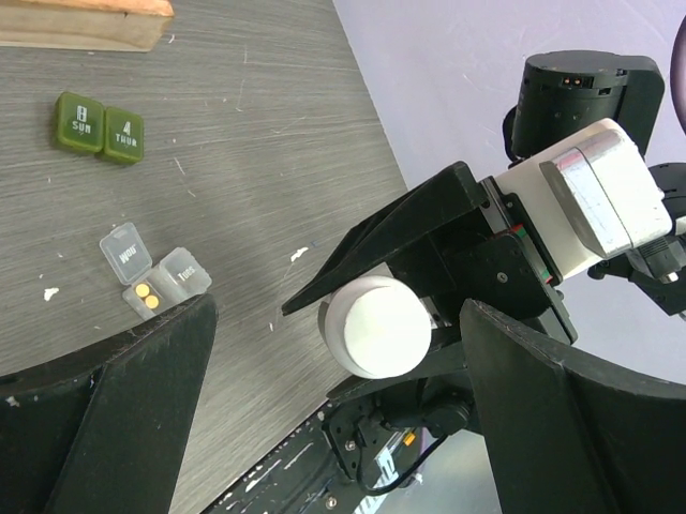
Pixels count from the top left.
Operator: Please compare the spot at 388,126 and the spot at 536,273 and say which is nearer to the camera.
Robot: It looks like the spot at 536,273 is nearer.
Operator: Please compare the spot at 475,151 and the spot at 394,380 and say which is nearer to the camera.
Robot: It looks like the spot at 394,380 is nearer.
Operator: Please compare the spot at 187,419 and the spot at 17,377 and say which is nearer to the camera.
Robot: It looks like the spot at 17,377 is nearer.
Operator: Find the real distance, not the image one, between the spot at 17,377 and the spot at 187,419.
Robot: 5.5 centimeters
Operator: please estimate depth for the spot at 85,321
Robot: Roughly 29.0 centimeters.
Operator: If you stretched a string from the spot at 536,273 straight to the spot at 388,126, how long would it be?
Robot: Close to 54.7 centimeters.
